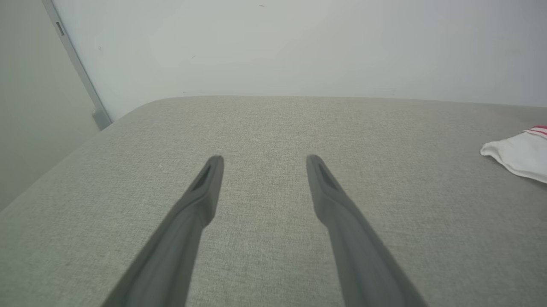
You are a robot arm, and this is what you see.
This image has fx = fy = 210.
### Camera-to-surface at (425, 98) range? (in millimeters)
587 mm

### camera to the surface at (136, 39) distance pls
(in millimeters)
598 mm

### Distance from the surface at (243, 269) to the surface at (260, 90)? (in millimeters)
550 mm

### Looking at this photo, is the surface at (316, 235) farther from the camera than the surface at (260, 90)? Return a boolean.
false

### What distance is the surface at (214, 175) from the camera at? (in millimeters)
90 mm

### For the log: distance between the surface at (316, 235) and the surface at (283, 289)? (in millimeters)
50 mm

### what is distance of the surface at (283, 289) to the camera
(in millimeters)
153 mm

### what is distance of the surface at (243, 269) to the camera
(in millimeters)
165 mm

